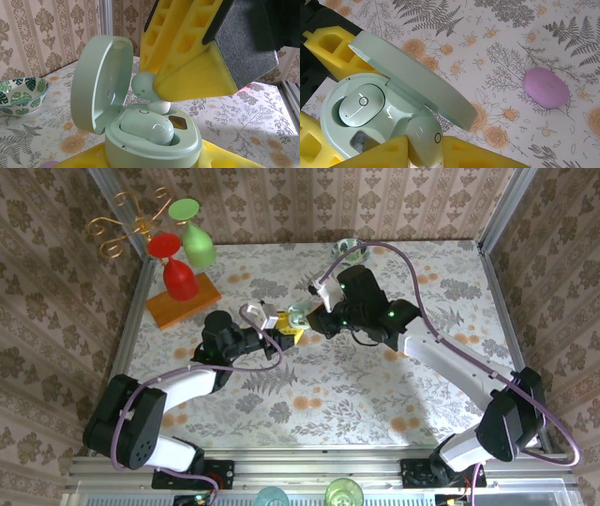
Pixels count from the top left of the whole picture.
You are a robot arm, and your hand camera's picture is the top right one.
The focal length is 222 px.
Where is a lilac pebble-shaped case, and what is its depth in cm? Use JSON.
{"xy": [546, 87], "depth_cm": 29.1}
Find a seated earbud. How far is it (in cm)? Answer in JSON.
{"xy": [360, 104], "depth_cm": 10.0}
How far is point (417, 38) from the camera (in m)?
0.389
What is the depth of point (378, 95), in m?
0.101
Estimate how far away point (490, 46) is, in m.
0.360
